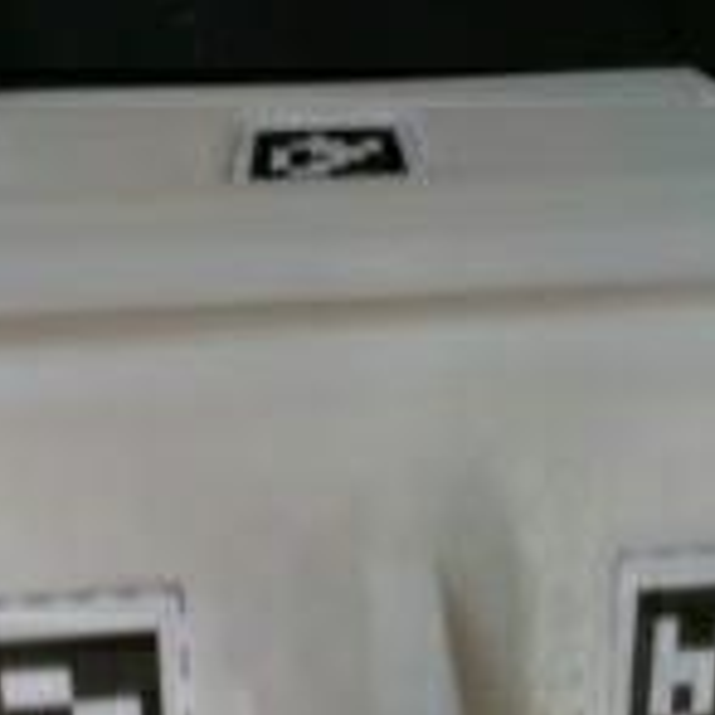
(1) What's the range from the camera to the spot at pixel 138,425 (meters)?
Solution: 0.067 meters
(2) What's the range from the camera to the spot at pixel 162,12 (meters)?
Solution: 0.125 meters
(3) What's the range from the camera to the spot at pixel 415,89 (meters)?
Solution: 0.127 meters
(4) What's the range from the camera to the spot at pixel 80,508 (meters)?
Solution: 0.068 meters
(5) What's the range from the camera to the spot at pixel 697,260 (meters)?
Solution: 0.083 meters
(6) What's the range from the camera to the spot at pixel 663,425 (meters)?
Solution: 0.084 meters
